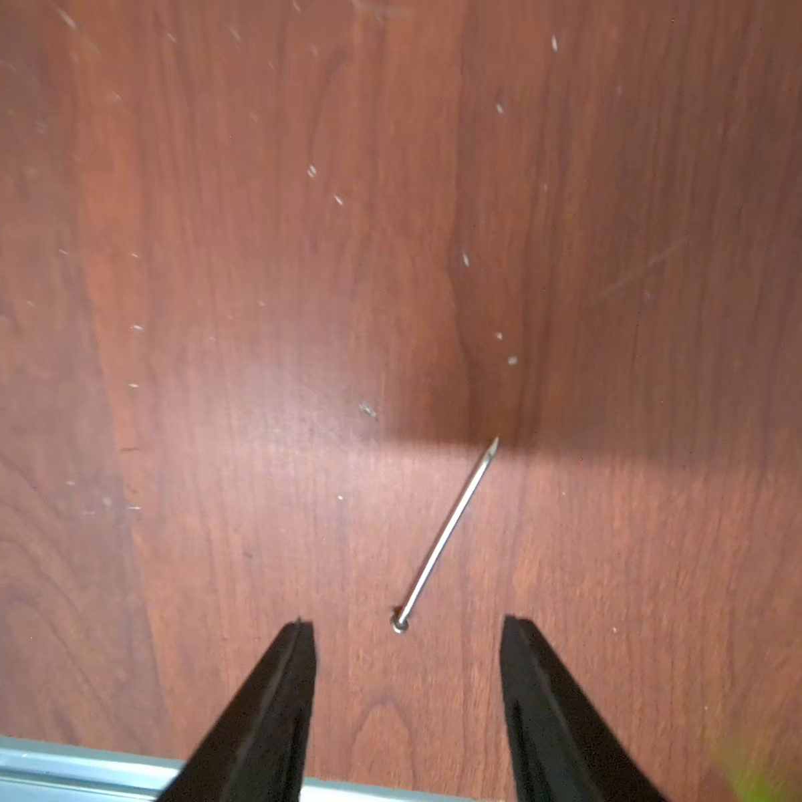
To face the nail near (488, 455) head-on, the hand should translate 2.4 cm right and 0.7 cm up.
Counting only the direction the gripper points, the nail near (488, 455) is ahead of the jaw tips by 5.8 cm.
